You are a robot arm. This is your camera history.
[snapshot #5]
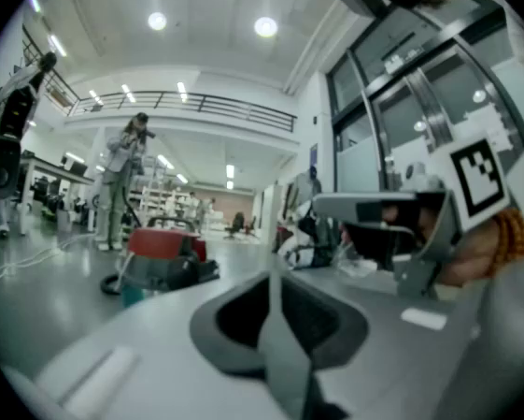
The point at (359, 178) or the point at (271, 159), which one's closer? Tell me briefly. The point at (359, 178).
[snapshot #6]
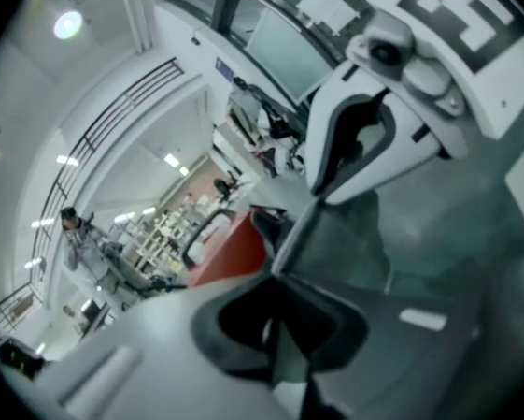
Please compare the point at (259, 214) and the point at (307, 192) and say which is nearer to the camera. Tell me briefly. the point at (259, 214)
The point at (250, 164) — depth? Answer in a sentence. It's about 3.11 m away.
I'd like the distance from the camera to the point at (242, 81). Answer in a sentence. I'd estimate 1.48 m.
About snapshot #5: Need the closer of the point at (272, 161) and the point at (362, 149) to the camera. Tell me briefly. The point at (362, 149), it seems.
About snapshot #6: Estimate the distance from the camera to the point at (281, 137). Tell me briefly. Around 1.76 m.
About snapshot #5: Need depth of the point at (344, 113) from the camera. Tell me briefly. 1.93 m or so.
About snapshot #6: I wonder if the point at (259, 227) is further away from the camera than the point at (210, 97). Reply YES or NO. NO
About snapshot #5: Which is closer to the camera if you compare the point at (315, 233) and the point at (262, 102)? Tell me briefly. The point at (315, 233), by the look of it.
